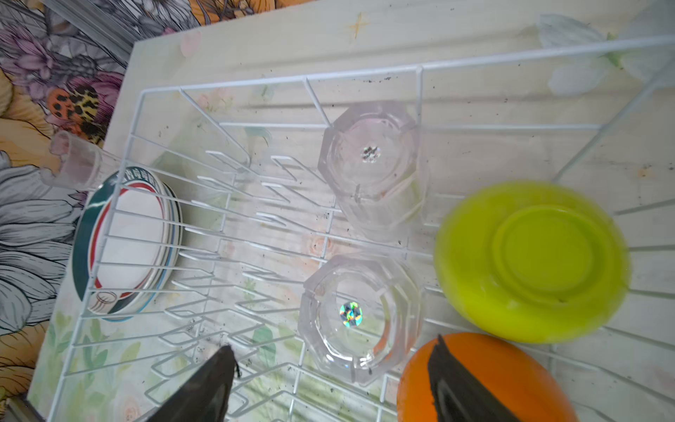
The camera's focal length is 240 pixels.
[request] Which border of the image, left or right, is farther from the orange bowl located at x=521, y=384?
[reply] Left.
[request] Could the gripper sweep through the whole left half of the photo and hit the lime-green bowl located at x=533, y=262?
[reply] No.
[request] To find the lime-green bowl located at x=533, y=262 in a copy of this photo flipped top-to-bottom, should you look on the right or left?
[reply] Right.
